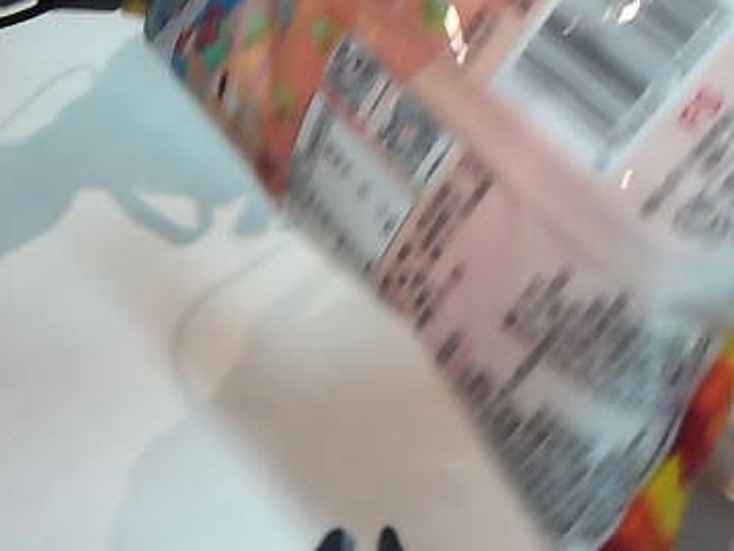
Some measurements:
The point at (470, 156) — depth? No need to be exact.
Approx. 16 cm.

The point at (671, 128) — depth? No need to be exact.
Approx. 14 cm.

The point at (612, 164) — depth? No need to be exact.
Approx. 15 cm.

The point at (571, 134) — depth? No need to be exact.
Approx. 15 cm.

The point at (78, 269) — depth? No need to be exact.
Approx. 42 cm.

The point at (568, 205) — depth? No need to be exact.
Approx. 15 cm.

Camera-to-point at (271, 248) range? No need to be exact.
Approx. 37 cm.

Let me check the distance from the point at (612, 164) to the point at (78, 269). No need to be exact.
Approx. 32 cm.

